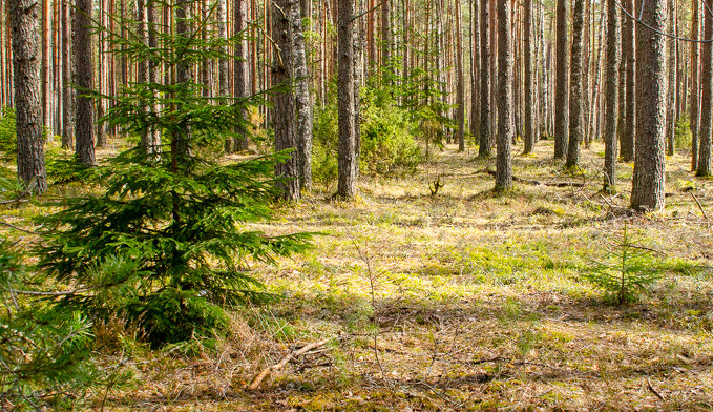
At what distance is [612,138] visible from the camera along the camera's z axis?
37.7 ft

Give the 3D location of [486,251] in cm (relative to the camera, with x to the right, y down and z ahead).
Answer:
(160, 55, 741)

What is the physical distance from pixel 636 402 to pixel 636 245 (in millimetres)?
4190

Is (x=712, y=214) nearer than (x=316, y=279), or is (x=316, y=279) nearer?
(x=316, y=279)

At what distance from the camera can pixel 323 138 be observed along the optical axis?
13730 millimetres

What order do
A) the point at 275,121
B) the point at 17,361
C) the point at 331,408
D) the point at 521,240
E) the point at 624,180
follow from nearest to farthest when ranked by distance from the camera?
the point at 17,361, the point at 331,408, the point at 521,240, the point at 275,121, the point at 624,180

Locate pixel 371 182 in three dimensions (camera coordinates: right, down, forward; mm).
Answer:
(355, -516, 13321)

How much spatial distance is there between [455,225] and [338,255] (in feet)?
8.25

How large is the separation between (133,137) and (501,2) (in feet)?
30.6

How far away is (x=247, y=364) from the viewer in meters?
4.09

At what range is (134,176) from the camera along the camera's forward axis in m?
4.11

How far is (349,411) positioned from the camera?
11.5 feet

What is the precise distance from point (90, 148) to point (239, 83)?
17.2 ft

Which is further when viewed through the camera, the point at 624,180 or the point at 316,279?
the point at 624,180

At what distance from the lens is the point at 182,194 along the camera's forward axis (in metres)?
4.37

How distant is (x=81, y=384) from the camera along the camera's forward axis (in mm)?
2890

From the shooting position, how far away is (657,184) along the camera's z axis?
912cm

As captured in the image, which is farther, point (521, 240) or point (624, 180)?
point (624, 180)

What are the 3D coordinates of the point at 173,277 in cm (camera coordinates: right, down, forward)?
(-121, 48, 433)

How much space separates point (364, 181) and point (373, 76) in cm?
491

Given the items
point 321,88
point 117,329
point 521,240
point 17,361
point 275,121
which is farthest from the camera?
point 321,88

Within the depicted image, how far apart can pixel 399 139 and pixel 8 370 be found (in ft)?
39.5

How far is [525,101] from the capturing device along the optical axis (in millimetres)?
19221
